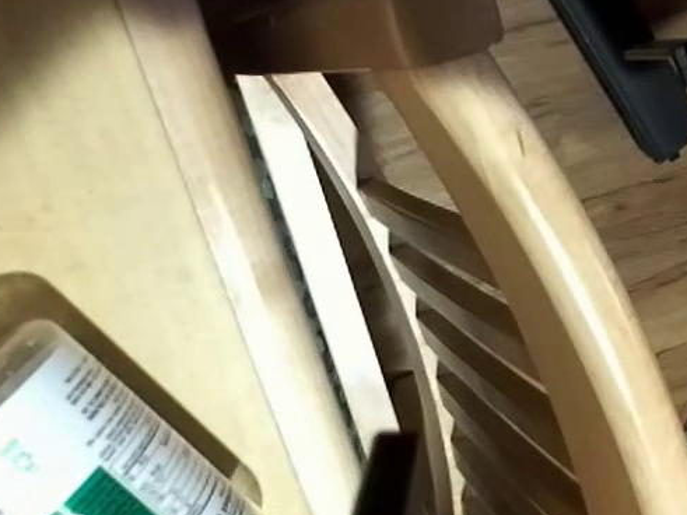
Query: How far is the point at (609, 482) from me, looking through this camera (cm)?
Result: Approx. 37.6 centimeters.
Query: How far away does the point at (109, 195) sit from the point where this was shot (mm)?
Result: Approx. 429 millimeters.
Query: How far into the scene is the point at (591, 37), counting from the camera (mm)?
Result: Approx. 1214 millimeters.
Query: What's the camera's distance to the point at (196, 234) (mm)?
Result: Approx. 435 millimeters.
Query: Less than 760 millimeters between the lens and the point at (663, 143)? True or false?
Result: False.
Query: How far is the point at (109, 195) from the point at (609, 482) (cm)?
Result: Approx. 22.6 centimeters.
